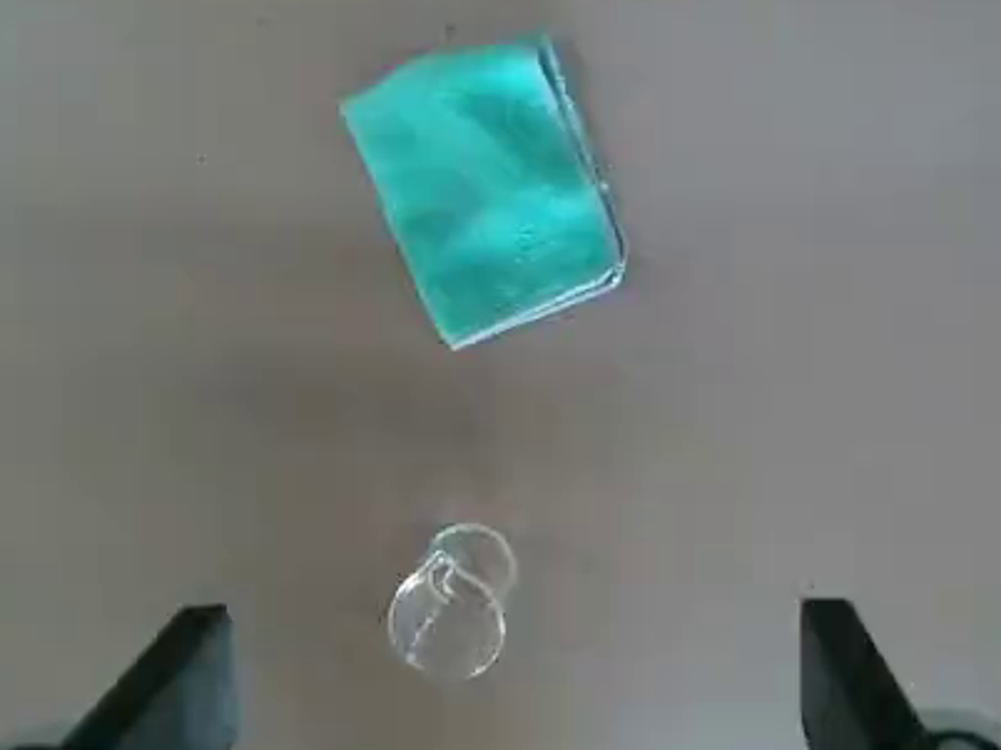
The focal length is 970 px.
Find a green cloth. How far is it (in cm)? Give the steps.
Position in the image: (471, 145)
Edge pixels: (437, 53), (538, 318)
Apparent span = sqrt((538 - 437)^2 + (318 - 53)^2) = 284 px
Physical span ≈ 15.0 cm
Distance from the camera = focal length * physical span / apparent span = 970 * 15.0 / 284 = 51.2 cm
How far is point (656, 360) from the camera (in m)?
0.533
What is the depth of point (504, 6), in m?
0.513
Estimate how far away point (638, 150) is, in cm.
51.9
